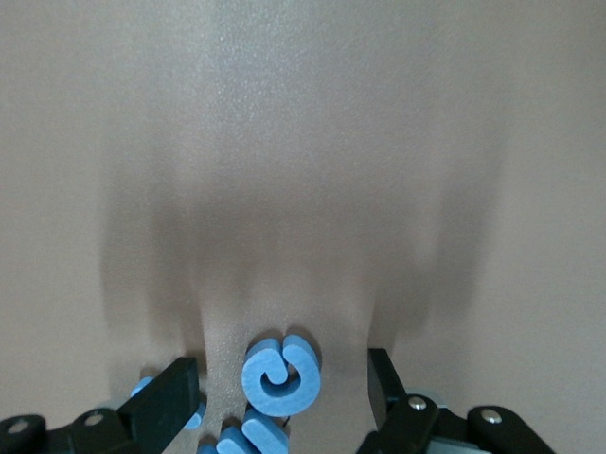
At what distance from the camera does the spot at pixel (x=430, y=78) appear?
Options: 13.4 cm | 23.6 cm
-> 13.4 cm
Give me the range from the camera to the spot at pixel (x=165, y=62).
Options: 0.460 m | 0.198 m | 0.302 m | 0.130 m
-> 0.130 m
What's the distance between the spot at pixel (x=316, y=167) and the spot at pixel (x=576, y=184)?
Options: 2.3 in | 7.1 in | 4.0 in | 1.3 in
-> 4.0 in
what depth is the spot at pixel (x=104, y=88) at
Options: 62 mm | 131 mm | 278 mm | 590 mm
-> 131 mm
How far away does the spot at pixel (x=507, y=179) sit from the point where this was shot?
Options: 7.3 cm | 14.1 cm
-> 14.1 cm
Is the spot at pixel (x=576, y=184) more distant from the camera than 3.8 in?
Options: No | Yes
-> Yes
